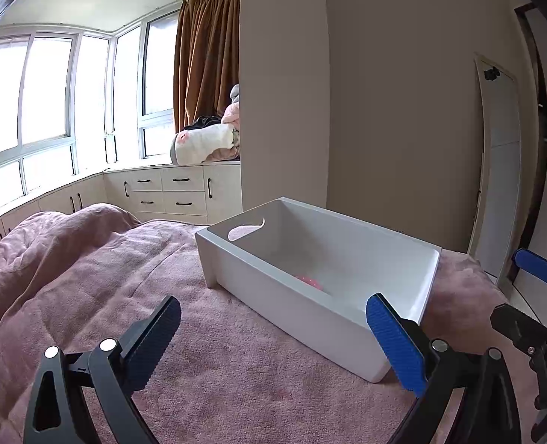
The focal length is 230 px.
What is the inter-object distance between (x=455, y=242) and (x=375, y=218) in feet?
1.739

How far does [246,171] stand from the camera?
39.05 inches

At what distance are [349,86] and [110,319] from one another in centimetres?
109.3

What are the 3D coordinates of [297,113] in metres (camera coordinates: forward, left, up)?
(0.856, -0.096, 0.438)

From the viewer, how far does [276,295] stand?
23.7 cm

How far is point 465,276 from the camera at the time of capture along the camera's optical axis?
0.316 metres

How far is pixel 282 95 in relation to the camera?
838 millimetres

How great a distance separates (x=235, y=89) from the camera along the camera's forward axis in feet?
4.253

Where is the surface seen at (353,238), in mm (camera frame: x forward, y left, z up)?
(331, -121, -24)

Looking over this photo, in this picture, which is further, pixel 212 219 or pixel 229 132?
pixel 212 219

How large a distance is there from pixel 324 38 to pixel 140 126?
207.0cm

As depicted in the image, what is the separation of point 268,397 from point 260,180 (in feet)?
2.921

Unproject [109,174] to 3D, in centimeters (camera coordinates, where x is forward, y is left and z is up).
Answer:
(156.8, 138.4, 42.5)

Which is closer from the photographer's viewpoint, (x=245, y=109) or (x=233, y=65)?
(x=245, y=109)

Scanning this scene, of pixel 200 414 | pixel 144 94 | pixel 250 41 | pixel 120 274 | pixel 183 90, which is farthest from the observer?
pixel 144 94

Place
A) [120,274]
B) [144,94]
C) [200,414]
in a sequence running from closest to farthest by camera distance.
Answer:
1. [200,414]
2. [120,274]
3. [144,94]

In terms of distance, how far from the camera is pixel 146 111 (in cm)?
193.9

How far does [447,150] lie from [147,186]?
1903 millimetres

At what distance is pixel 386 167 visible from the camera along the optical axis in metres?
0.954

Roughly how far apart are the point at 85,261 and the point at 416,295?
608 millimetres

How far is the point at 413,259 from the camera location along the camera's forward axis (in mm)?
268

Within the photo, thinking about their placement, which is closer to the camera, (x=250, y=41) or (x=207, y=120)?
(x=250, y=41)

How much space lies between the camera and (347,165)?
970 millimetres
